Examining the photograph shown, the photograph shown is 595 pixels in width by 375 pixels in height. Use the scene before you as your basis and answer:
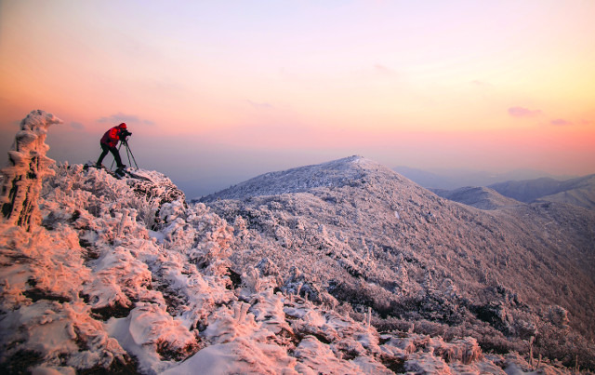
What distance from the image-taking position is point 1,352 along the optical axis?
2.97 m

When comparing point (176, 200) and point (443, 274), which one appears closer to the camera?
point (176, 200)

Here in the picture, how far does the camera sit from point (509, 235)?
32.0 metres

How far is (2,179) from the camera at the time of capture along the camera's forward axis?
17.0 ft

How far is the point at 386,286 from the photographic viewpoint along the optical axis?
51.6 feet

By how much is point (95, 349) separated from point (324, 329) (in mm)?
4777

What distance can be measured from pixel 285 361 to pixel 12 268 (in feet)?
14.9

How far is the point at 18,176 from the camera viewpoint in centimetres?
516

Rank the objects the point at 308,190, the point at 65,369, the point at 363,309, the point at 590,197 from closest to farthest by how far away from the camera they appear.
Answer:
the point at 65,369
the point at 363,309
the point at 308,190
the point at 590,197

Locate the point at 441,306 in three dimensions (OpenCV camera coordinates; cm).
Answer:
(734, 608, 1395)

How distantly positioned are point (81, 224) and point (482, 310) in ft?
59.0

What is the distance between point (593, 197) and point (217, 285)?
310 feet

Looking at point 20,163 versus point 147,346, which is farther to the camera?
point 20,163

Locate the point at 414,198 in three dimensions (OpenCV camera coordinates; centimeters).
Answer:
(1360, 130, 3181)

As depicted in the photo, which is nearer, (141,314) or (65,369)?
(65,369)

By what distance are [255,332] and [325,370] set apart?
1516 millimetres

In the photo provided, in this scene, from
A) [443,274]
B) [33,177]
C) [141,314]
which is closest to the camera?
[141,314]

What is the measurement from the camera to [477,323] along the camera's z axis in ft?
44.0

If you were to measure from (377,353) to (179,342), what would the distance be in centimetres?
425

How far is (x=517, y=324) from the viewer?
1384 centimetres

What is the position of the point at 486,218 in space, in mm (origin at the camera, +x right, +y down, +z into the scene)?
(23807, 3861, 34344)

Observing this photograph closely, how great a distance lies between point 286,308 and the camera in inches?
301

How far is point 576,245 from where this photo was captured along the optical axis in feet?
123
